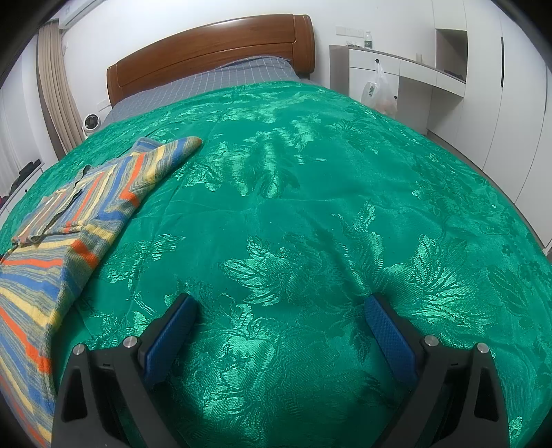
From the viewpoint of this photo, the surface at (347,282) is 0.10 metres away.
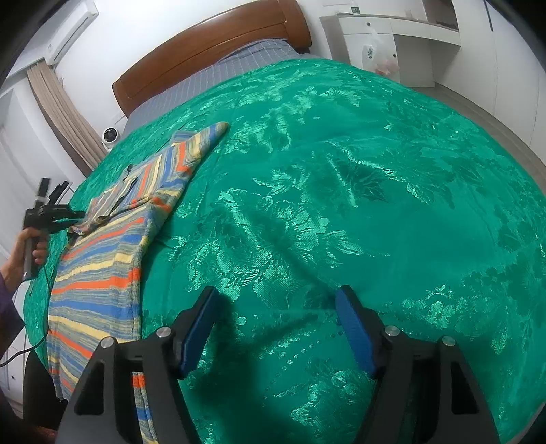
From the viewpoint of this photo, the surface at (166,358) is 0.06 metres away.
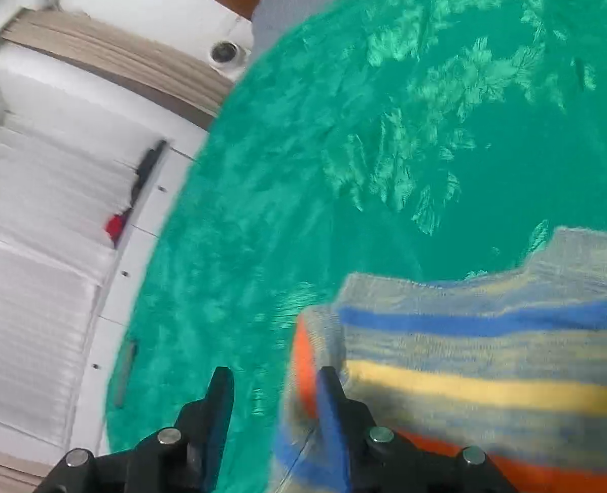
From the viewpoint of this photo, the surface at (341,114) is 0.32 metres away.
